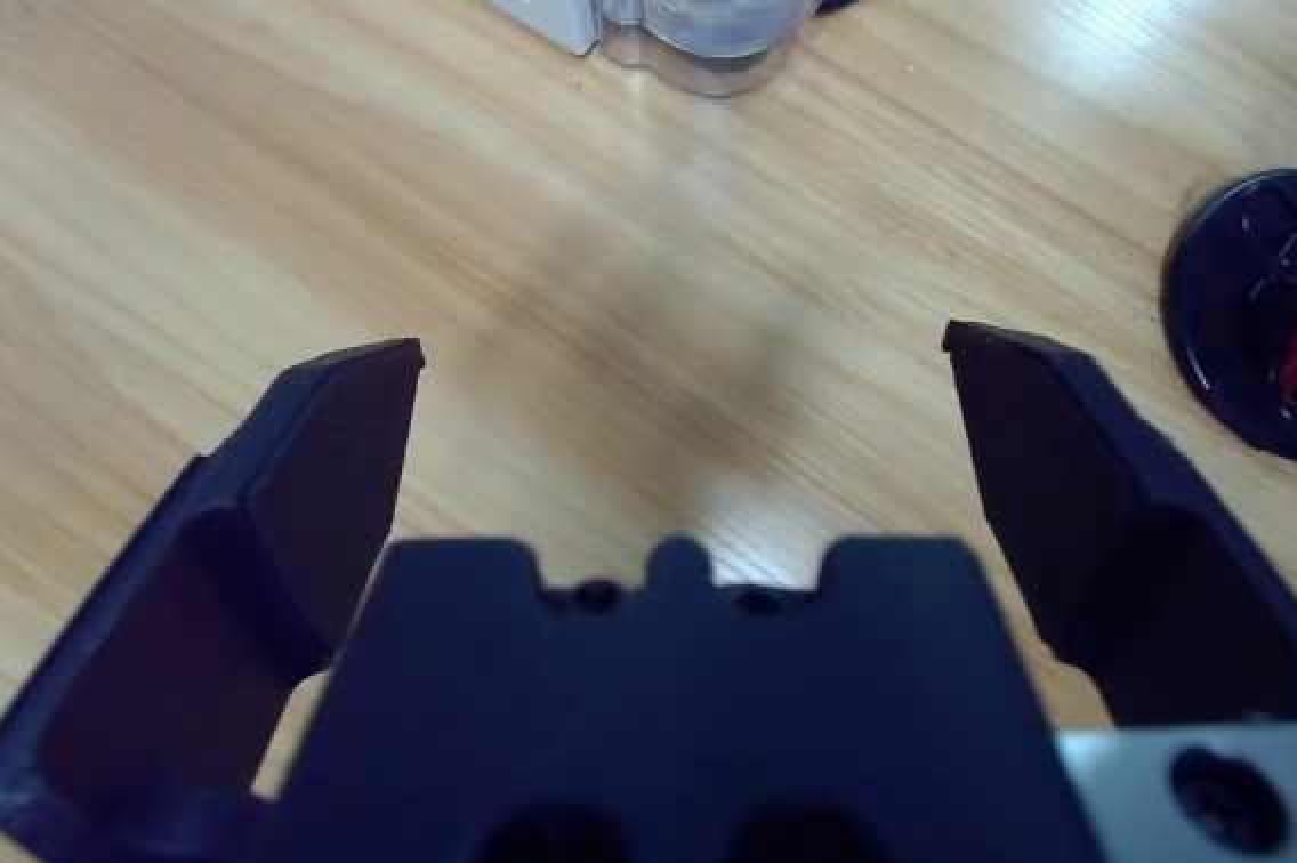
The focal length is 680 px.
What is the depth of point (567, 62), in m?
0.263
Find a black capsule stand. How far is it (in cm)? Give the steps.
Position in the image: (1273, 313)
Endpoints: (1275, 172), (1275, 453)
Size in the image = 453 - 172 = 281 px
Actual size ≈ 10.5 cm
Depth = focal length * actual size / size in the image = 680 * 10.5 / 281 = 25.4 cm
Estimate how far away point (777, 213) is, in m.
0.257
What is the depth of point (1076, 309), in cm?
25.3
